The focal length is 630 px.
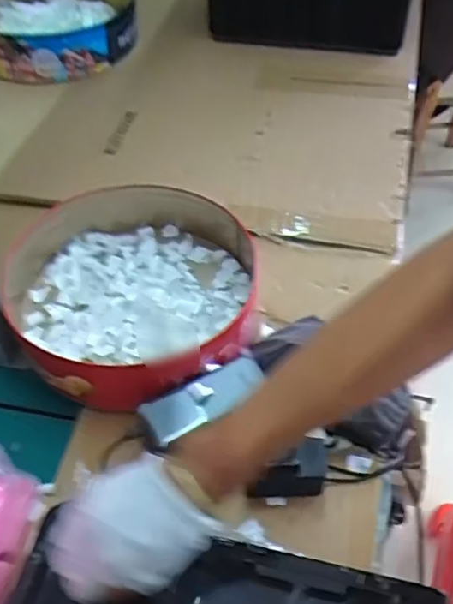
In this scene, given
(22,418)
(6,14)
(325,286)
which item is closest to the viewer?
(22,418)

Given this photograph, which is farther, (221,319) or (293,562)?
(221,319)

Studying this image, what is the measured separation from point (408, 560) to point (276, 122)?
0.724 metres

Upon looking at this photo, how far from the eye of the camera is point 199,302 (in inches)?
28.63

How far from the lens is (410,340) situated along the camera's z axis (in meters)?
0.379

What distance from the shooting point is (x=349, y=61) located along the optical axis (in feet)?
3.540

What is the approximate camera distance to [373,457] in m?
0.607

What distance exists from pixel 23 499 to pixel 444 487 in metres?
1.084

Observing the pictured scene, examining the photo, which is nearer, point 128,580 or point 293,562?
point 128,580

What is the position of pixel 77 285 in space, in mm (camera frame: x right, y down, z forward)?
(-178, -18, 759)

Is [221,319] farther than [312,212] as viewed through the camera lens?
No

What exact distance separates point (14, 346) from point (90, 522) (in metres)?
0.299

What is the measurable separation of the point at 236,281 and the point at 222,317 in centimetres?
6.0

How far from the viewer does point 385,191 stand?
34.49 inches

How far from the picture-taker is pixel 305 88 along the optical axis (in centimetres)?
104.4

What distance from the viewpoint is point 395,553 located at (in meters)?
0.982

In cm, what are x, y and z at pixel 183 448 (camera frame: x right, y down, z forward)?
(-3.2, 11.0, 46.0)

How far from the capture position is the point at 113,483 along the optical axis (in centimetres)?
45.0

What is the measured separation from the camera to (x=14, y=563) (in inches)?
21.62

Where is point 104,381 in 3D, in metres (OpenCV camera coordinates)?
(-0.122, 0.080, 0.620)

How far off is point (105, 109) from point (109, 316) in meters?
0.423

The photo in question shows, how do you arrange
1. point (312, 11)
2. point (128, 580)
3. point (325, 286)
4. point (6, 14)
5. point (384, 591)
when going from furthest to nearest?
1. point (312, 11)
2. point (6, 14)
3. point (325, 286)
4. point (384, 591)
5. point (128, 580)

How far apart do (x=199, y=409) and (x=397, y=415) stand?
19.1 centimetres
